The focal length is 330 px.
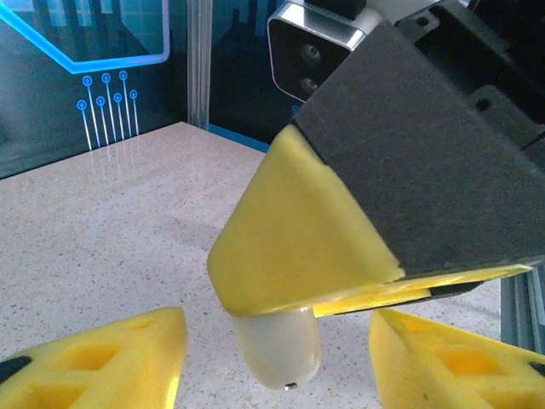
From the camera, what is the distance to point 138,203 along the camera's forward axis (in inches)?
19.89

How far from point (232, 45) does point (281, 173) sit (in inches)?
29.13

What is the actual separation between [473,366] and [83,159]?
66.0 centimetres

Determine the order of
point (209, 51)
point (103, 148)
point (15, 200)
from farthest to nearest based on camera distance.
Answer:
1. point (209, 51)
2. point (103, 148)
3. point (15, 200)

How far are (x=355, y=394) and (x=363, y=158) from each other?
31.1cm

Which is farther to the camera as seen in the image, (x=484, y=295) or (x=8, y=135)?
(x=8, y=135)

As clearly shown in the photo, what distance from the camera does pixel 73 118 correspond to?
0.58 meters

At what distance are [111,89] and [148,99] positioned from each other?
89 millimetres

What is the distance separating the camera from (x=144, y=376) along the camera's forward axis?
66 mm

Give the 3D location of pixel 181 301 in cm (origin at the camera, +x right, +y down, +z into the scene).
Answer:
(-10.0, 10.7, 36.5)

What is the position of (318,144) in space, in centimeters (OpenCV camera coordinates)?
(0.9, -1.1, 6.3)

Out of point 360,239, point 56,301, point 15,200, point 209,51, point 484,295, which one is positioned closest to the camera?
point 360,239

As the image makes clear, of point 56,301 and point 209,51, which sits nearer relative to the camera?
point 56,301

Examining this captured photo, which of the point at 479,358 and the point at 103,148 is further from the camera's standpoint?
the point at 103,148

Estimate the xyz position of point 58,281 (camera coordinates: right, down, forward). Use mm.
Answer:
(-238, 86, 365)

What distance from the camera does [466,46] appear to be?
0.260 ft

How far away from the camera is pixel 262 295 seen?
65mm

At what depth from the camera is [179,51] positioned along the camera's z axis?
724 mm

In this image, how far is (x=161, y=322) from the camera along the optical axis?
8.0 cm

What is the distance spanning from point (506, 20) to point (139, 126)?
723 millimetres

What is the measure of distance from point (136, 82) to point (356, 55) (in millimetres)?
693

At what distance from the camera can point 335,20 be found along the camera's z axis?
0.394 feet

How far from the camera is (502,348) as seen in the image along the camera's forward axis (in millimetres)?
66
